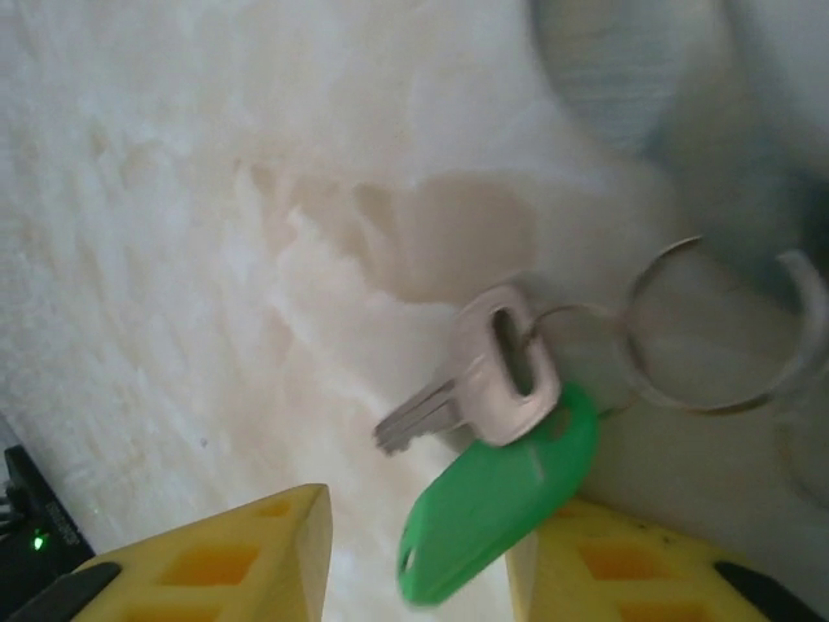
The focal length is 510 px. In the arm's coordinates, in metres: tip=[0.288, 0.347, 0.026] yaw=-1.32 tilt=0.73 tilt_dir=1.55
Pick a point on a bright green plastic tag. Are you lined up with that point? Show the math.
Bright green plastic tag: at (499, 500)
Where the gripper would land if lowered vertically: (459, 478)
Offset right in the image: about 0.020 m
Offset up in the image: about 0.014 m (measured in the arm's xy plane; from this camera angle, the point appears below the landing spot)
Image right, in the arm's axes = (cos(yaw), sin(yaw)) = (cos(-1.32), sin(-1.32)) = (0.248, -0.969)
Image up, in the arm's axes = (-sin(yaw), cos(yaw)) = (0.969, 0.248)
Move = offset right * image right + offset up * image up = 0.020 * (0.248, -0.969) + 0.014 * (0.969, 0.248) = (0.019, -0.016) m
Goal = tip + move = (0.288, 0.347) + (0.019, -0.016) = (0.307, 0.331) m
Distance to move = sqrt(0.019^2 + (-0.016)^2) = 0.025 m
Lined up (within 0.02 m)? 0.025 >= 0.02, so no
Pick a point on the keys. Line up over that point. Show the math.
Keys: at (482, 386)
Where the gripper would land if lowered vertically: (459, 478)
Offset right in the image: about 0.011 m
Offset up in the image: about 0.026 m
Image right, in the arm's axes = (cos(yaw), sin(yaw)) = (cos(-1.32), sin(-1.32)) = (0.248, -0.969)
Image up, in the arm's axes = (-sin(yaw), cos(yaw)) = (0.969, 0.248)
Move = offset right * image right + offset up * image up = 0.011 * (0.248, -0.969) + 0.026 * (0.969, 0.248) = (0.028, -0.004) m
Goal = tip + move = (0.288, 0.347) + (0.028, -0.004) = (0.316, 0.343) m
Distance to move = sqrt(0.028^2 + (-0.004)^2) = 0.028 m
Lined up before the move (within 0.02 m)? 0.028 >= 0.02, so no
